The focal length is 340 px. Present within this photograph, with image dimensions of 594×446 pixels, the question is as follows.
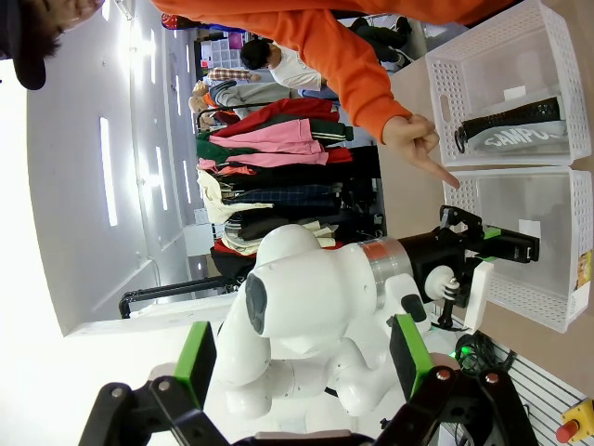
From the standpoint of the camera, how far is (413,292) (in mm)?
339

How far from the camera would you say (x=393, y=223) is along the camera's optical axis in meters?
0.95

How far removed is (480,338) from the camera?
78.5cm

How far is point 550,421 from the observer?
509 millimetres

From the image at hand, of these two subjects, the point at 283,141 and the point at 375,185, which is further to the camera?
the point at 375,185

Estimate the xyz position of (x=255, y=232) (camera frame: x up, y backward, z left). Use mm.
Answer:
(-18, -1923, 262)

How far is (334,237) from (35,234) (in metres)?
1.91

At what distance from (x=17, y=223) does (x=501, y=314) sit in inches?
92.65

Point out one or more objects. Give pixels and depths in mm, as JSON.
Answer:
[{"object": "stapler", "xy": [505, 246], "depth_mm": 408}, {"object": "pouch", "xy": [521, 134], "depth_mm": 376}]

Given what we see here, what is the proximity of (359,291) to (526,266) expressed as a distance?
33.9cm

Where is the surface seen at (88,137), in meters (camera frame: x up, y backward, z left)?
(0.807, -2.483, 1.873)

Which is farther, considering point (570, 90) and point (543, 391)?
point (543, 391)

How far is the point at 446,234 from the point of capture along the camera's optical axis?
392 millimetres

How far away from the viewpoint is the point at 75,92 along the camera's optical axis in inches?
87.30

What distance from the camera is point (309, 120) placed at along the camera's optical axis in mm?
1784

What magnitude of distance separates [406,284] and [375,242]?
62 mm

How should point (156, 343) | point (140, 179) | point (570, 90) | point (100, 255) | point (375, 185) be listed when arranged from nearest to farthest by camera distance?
point (570, 90), point (156, 343), point (100, 255), point (375, 185), point (140, 179)

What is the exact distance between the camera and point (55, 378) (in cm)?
126.2
